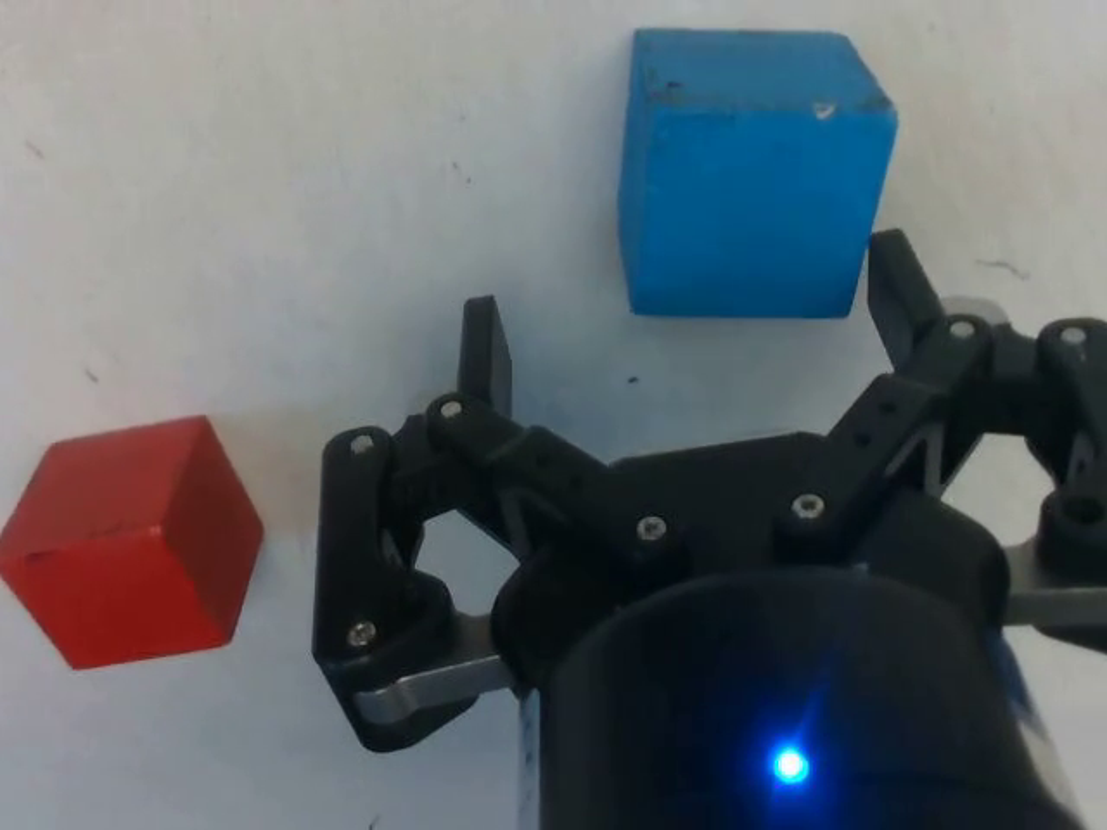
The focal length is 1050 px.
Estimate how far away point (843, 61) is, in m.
0.230
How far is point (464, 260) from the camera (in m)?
0.283
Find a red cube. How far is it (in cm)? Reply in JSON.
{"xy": [132, 535], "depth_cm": 27.9}
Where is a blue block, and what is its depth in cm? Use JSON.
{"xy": [758, 142], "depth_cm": 21.1}
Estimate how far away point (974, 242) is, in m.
0.284
